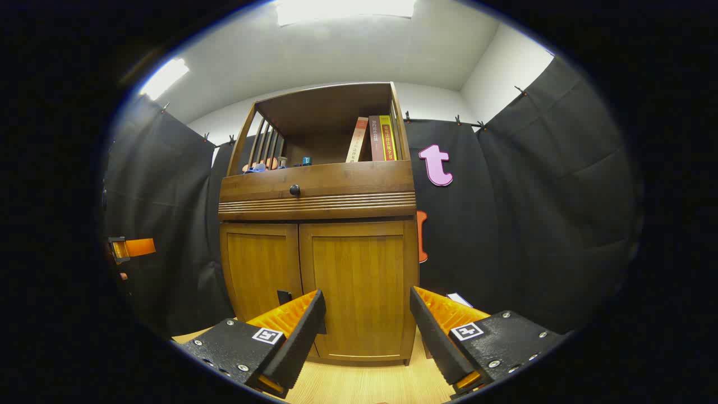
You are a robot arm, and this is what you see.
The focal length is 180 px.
Operator: How much distance separates the camera from the spot at (x=435, y=77)? Use cm. Answer in JSON.
Robot: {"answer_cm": 179.4}
Operator: Need the farther of the spot at (x=482, y=251) and the spot at (x=440, y=166) from the camera. Answer in JSON.
Robot: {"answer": "spot at (x=440, y=166)"}
Operator: Estimate the distance from the camera to the spot at (x=392, y=148). Use cm. Answer in JSON.
Robot: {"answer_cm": 63.2}
